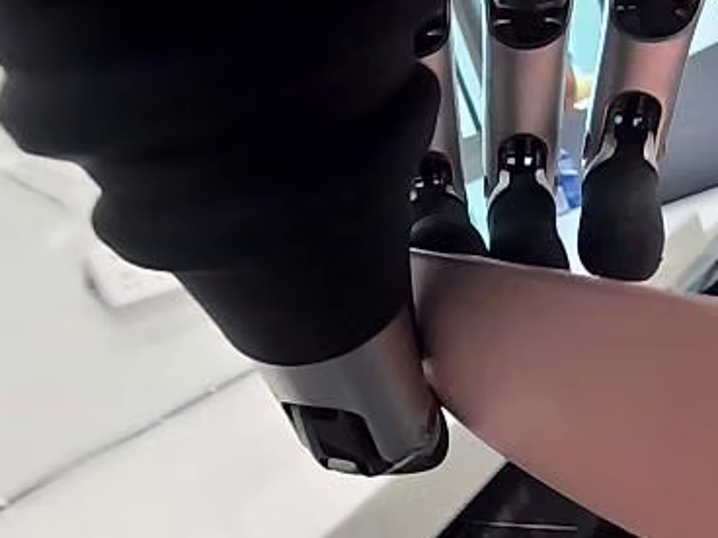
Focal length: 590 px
Question: What's the camera's distance to the pink cup @ (717,447)?
Answer: About 51 millimeters.

Question: What's the camera's distance to the spot at pixel (633,435)?
Answer: About 57 millimeters.

Question: What's the camera's distance to the spot at pixel (322,303)?
Answer: About 58 millimeters.

Question: What's the camera's distance to the spot at pixel (106,357)?
Answer: About 635 millimeters.

Question: What's the camera's distance to the spot at pixel (274,334)?
Answer: About 61 millimeters.

Question: What's the camera's distance to the spot at pixel (490,422)?
Answer: About 71 millimeters.

Question: how far away is the spot at pixel (478,344) from the camera in this shot
Answer: Depth: 71 millimeters.

Question: Is the spot at pixel (400,308) more distant from the camera than 40 millimeters?
Answer: Yes.

